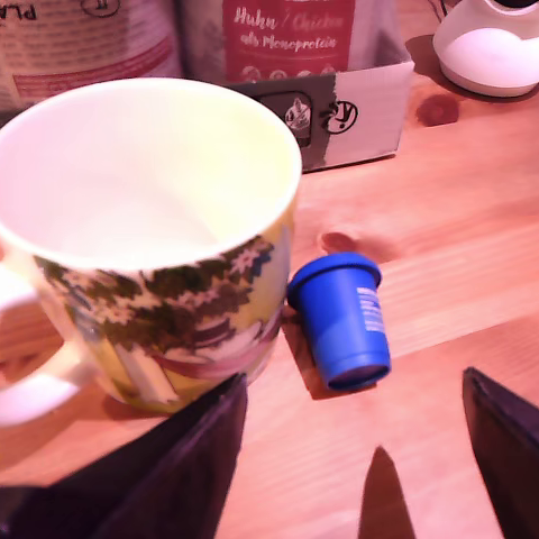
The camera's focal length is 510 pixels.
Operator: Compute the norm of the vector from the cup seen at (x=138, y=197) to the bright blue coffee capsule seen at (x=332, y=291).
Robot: 3.0 in
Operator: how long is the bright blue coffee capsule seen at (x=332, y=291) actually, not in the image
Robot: 1.9 in
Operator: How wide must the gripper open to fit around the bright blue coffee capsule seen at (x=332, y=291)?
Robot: 1.1 in
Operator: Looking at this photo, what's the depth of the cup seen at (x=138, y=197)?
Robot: 7.2 in
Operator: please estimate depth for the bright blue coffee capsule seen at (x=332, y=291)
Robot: 6.9 in
